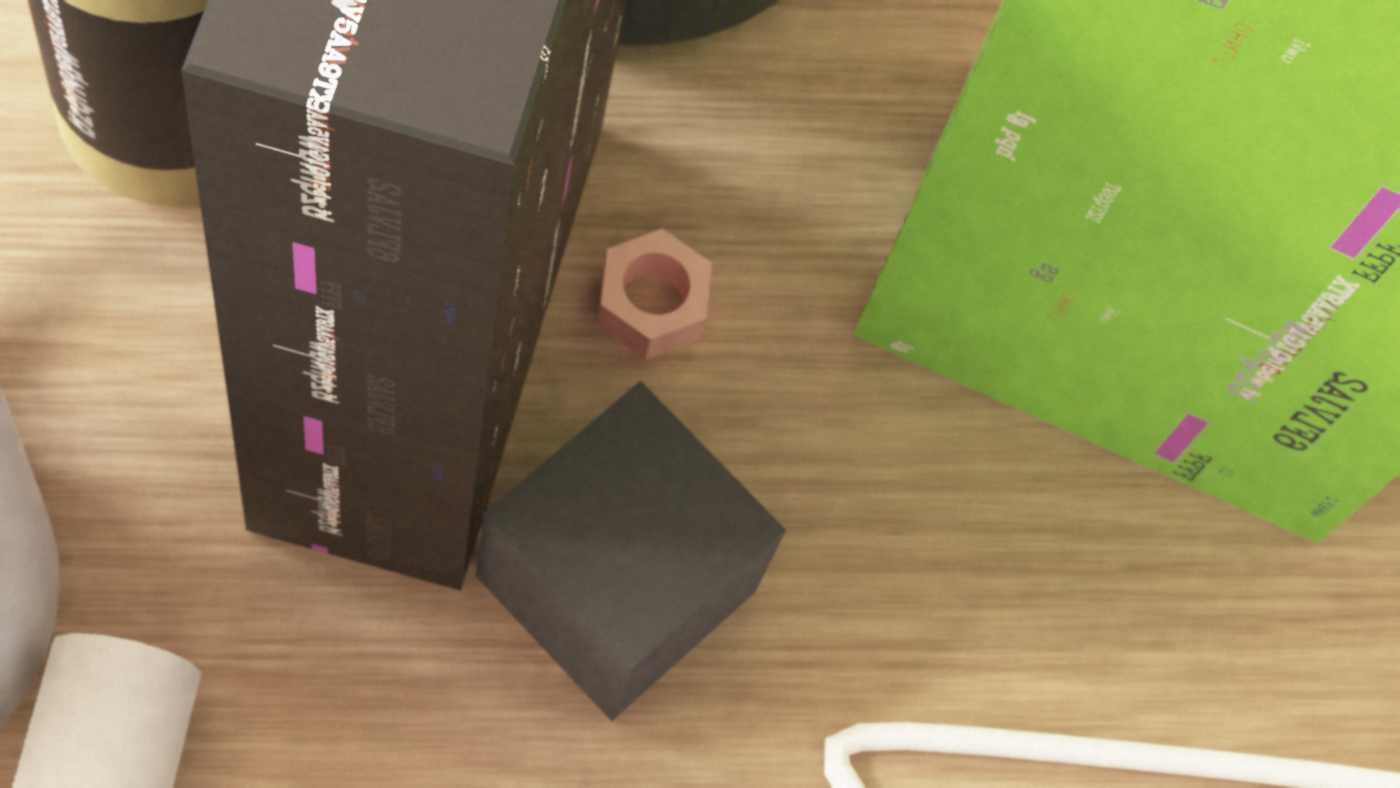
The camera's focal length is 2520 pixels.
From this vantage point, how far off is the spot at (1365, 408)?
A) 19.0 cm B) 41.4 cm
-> B
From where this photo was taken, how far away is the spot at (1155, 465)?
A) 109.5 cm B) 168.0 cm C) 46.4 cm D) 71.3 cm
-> C
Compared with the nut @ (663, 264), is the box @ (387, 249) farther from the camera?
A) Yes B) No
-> B
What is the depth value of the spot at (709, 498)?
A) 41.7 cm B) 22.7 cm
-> A
